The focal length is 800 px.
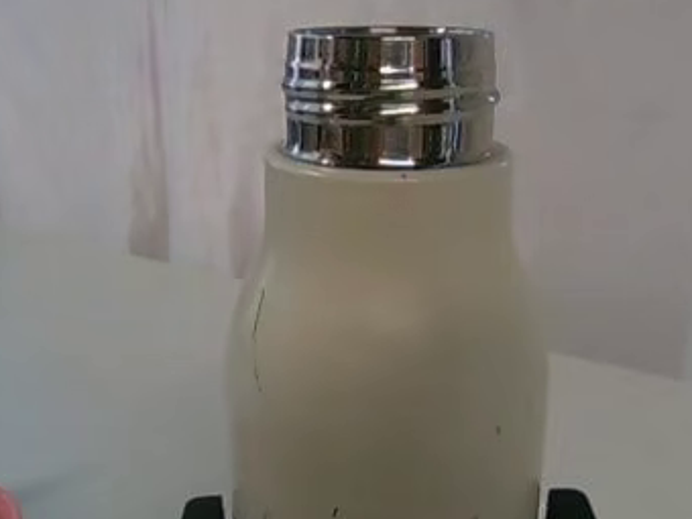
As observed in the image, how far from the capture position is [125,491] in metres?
0.402

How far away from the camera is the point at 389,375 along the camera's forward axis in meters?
0.128

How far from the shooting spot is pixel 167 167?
2.646 feet

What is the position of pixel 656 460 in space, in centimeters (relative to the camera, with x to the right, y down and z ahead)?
(16.4, 10.7, 42.2)

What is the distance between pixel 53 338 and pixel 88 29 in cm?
37.0

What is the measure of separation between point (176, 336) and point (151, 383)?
80mm

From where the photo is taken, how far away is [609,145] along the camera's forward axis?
556 mm

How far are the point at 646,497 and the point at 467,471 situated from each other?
0.297 metres

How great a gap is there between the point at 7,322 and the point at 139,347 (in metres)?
0.130

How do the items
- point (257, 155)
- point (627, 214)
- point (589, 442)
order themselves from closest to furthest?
1. point (589, 442)
2. point (627, 214)
3. point (257, 155)

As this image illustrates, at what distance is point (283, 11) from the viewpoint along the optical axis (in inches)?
26.91

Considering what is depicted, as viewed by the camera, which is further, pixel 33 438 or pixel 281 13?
pixel 281 13

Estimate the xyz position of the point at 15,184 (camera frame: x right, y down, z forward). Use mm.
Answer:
(-390, -89, 949)

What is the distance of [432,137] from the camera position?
0.124 m

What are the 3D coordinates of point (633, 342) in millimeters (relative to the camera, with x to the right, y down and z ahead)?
(209, 61, 580)

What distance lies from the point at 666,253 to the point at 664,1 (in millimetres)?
168

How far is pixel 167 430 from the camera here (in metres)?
0.460

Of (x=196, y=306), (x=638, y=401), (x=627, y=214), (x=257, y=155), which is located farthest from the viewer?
(x=257, y=155)

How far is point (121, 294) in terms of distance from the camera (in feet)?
2.265

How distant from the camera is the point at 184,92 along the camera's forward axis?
0.769 m

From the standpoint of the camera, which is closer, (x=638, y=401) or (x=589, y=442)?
(x=589, y=442)

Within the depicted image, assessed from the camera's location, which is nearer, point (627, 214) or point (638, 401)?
point (638, 401)
